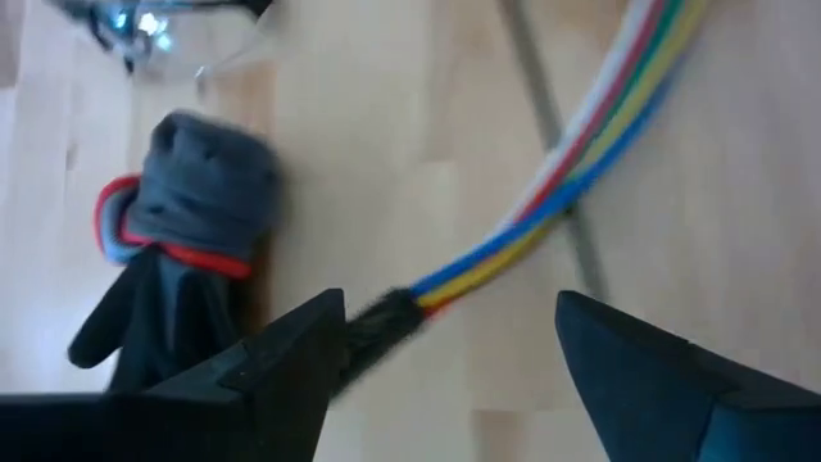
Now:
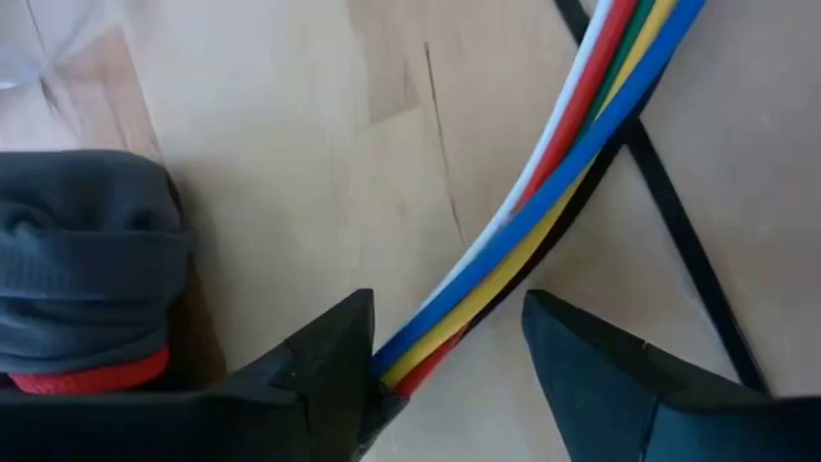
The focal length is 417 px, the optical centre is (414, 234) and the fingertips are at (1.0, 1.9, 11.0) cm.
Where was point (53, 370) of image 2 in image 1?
[189, 245]
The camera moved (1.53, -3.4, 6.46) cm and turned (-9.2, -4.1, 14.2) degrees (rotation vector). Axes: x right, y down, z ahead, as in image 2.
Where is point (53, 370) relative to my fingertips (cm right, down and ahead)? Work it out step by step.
In image 1: (189, 245)
Lens distortion: small
Without the rotation = (189, 245) rotated by (9.2, 4.1, -14.2) degrees = (227, 229)
Disparity in x = 227 - 53 = 174 px
Pixels from centre = 227 - 414 = -187 px
Depth = (focal length * move right - pixels from centre * move ahead) / disparity = (417 * 1.53 - (-187) * 6.46) / 174 = (638.01 - (-1208.02)) / 174 = 1846.03 / 174 = 10.6 cm
Right of the camera = (x - centre x) * depth / focal length = (53 - 414) * 10.6 / 417 = -9.2 cm
Down from the camera = (y - centre y) * depth / focal length = (370 - 234) * 10.6 / 417 = 3.5 cm
From the fingertips = (right, down, depth) - fingertips = (-9.2, 3.5, 10.6) - (1.0, 1.9, 11.0) = (-10.2, 1.6, -0.4) cm
Is that point where the fingertips would close? no
